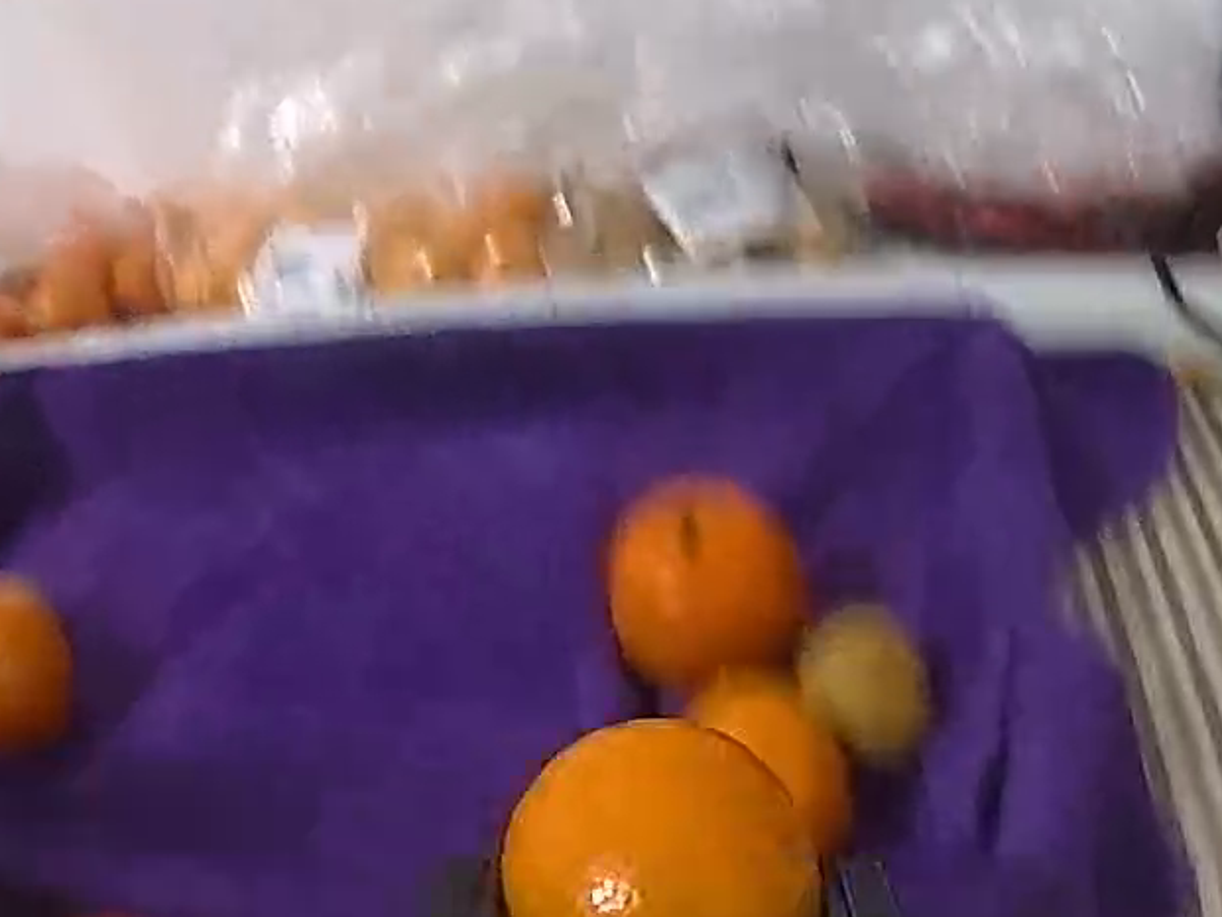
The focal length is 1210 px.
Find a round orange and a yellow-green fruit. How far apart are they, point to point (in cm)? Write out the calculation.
Round orange: at (707, 585), depth ≈ 24.6 cm
Yellow-green fruit: at (858, 664), depth ≈ 22.8 cm
Offset in the image plane ≈ 3.2 cm
Depth offset = 24.6 - 22.8 = 1.8 cm
Straight-line distance = √(offset in the image plane² + depth offset²) = √(3.2² + 1.8²) = 3.7 cm
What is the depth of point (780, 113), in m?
0.393
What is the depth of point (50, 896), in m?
0.201
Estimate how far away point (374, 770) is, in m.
0.260
